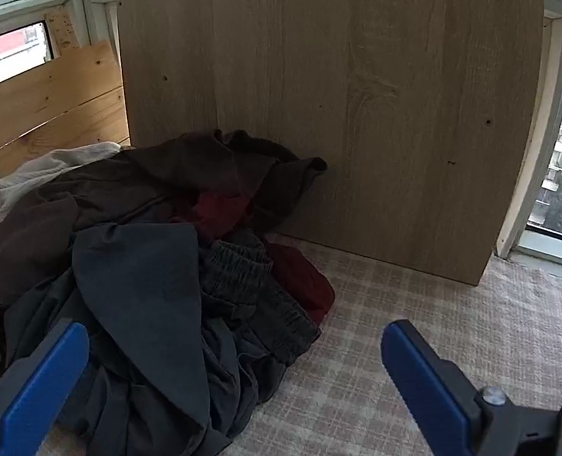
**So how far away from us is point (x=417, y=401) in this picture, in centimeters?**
Around 8.5 cm.

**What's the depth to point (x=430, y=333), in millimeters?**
Around 350 mm.

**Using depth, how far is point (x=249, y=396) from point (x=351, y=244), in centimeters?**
Around 24.1 cm.

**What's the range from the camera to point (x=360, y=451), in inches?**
Around 10.0 in.

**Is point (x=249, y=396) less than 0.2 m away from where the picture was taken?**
Nope.

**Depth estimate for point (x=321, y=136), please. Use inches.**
Around 15.4 in.

